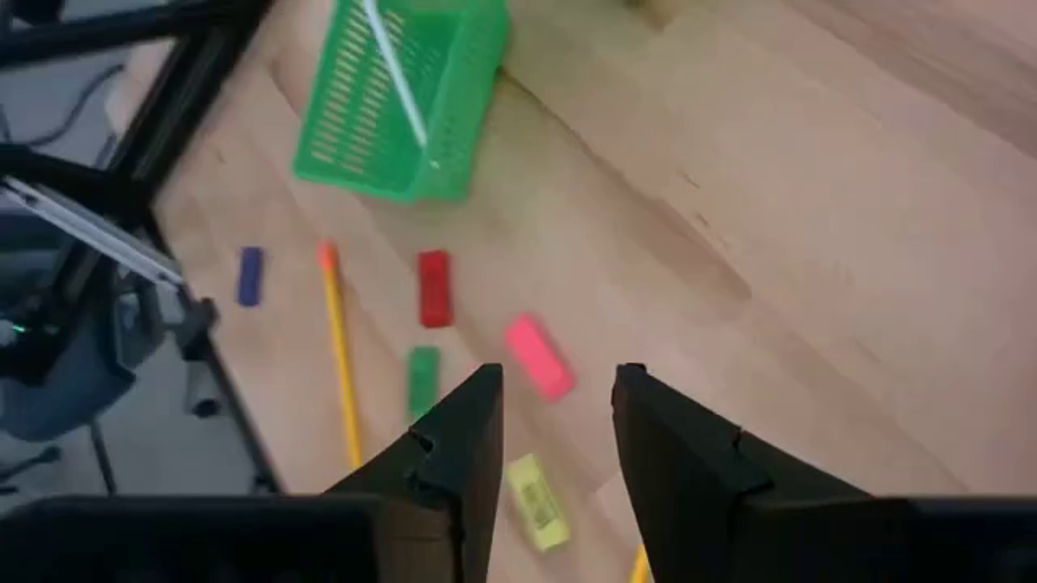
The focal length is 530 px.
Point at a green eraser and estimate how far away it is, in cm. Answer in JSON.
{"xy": [423, 379], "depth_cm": 33.8}
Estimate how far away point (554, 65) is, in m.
0.323
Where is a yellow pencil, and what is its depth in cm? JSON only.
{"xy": [329, 253], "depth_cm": 39.4}
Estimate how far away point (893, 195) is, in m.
0.231
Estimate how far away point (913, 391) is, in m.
0.220
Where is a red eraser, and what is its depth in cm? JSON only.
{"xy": [527, 339], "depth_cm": 30.9}
